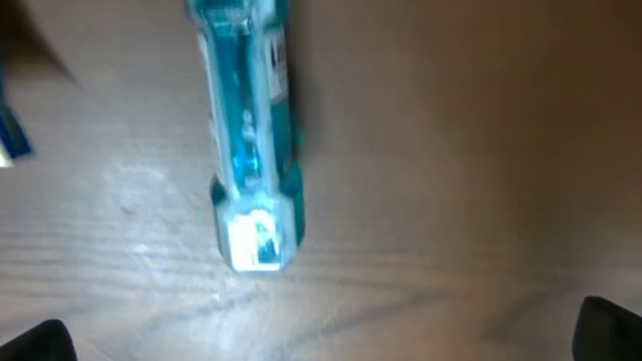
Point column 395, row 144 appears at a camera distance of 262mm.
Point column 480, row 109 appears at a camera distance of 262mm.
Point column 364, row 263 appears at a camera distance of 290mm.
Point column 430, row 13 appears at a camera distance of 238mm.
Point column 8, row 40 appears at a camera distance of 215mm.
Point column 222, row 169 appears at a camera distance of 185mm.
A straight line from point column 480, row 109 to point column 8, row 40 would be 229mm long.
